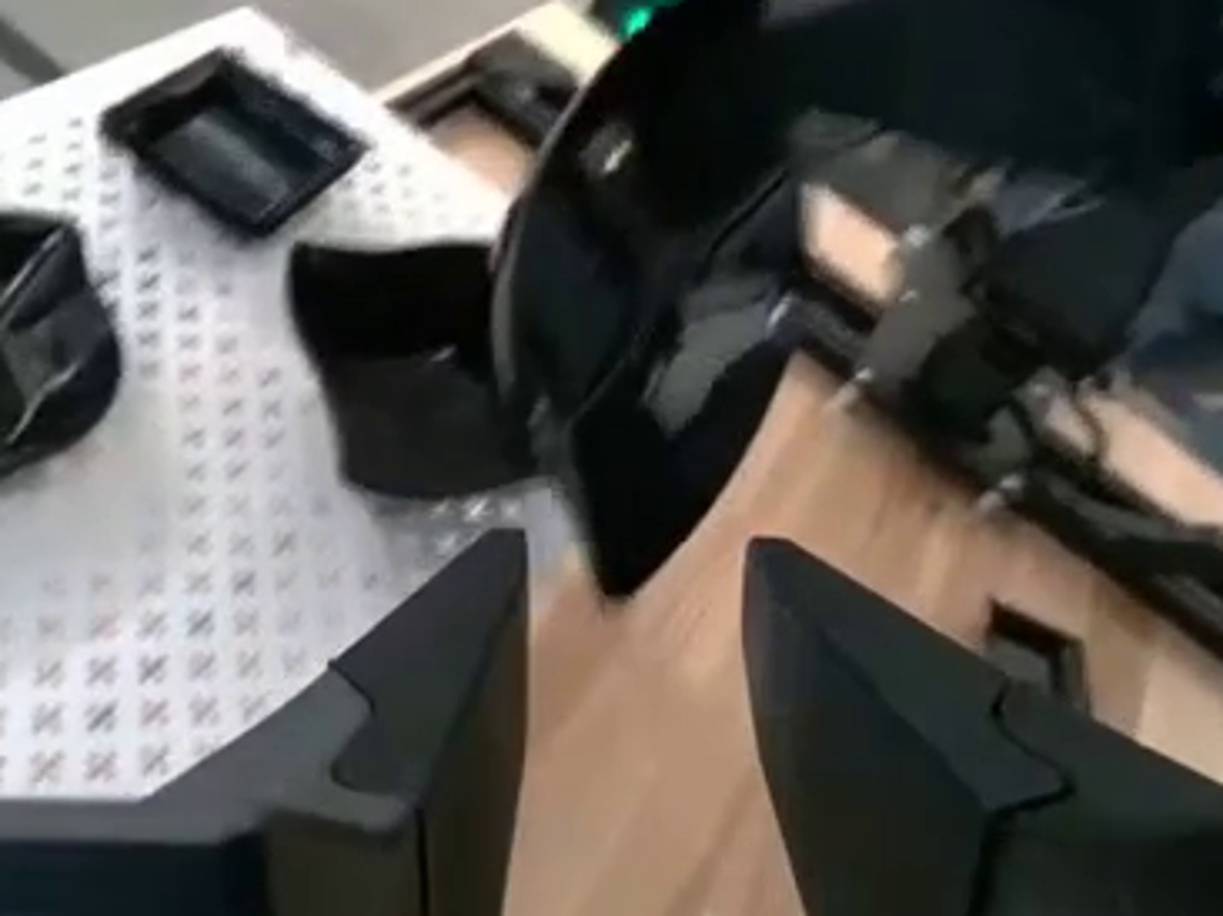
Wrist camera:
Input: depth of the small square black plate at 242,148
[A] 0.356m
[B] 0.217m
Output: [A] 0.356m
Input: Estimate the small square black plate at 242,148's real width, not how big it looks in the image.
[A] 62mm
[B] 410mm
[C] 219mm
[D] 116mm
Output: [A] 62mm
